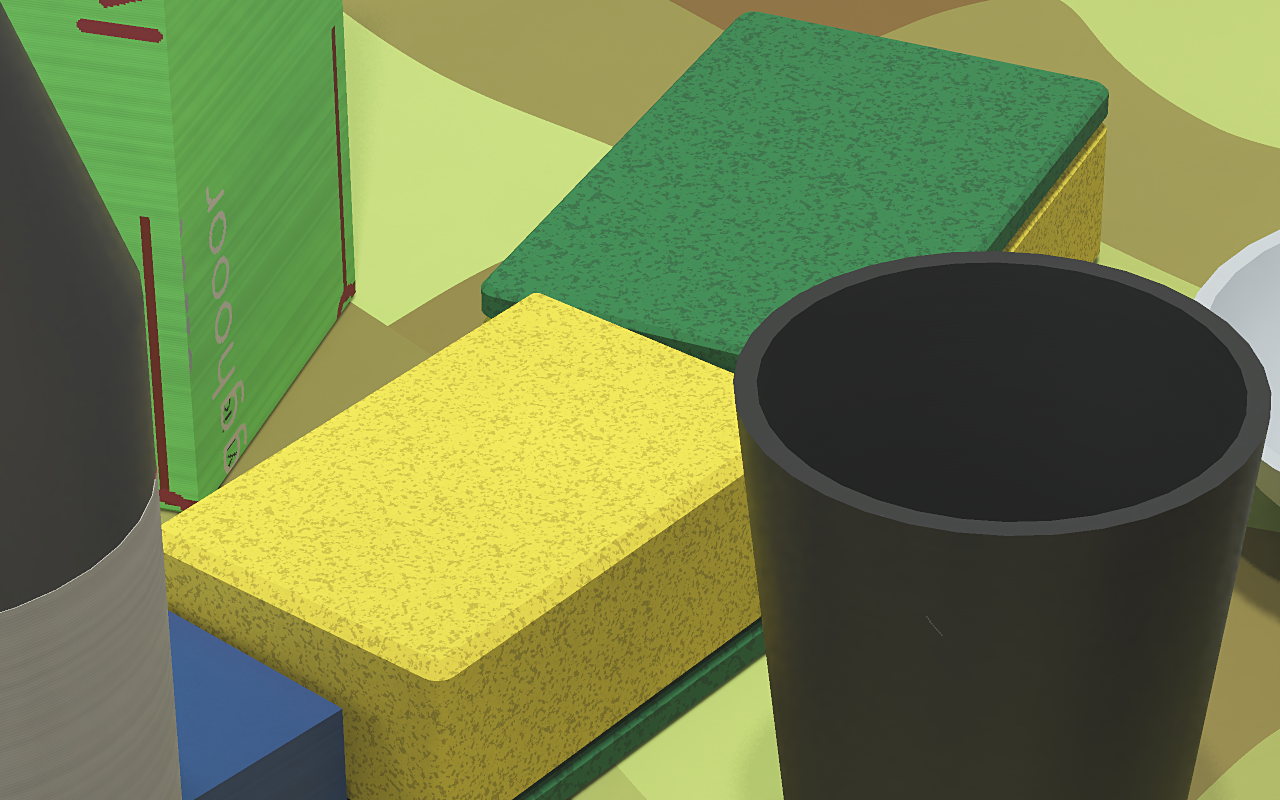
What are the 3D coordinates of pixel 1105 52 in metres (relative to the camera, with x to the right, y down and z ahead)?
(0.087, -0.065, 0.835)

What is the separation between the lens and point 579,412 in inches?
25.93

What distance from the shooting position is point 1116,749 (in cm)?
55.9

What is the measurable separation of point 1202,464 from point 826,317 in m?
0.052

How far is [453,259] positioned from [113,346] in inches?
11.50

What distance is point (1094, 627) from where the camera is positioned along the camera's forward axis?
544 millimetres

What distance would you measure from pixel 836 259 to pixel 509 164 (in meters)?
0.113

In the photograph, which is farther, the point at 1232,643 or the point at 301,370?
the point at 301,370

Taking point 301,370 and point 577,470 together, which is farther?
point 301,370

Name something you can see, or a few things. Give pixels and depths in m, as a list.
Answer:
- sponge (493, 558): 0.626 m

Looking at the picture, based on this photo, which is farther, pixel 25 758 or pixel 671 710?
pixel 671 710

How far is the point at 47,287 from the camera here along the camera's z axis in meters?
0.472

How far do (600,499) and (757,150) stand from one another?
0.113 m

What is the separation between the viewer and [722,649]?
662 millimetres

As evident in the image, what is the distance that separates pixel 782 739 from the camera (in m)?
0.580

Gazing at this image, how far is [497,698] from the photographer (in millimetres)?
616

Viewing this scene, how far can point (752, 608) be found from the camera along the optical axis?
66.3 cm

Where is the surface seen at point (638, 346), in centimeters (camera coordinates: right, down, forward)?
(0.0, -0.8, 67.4)
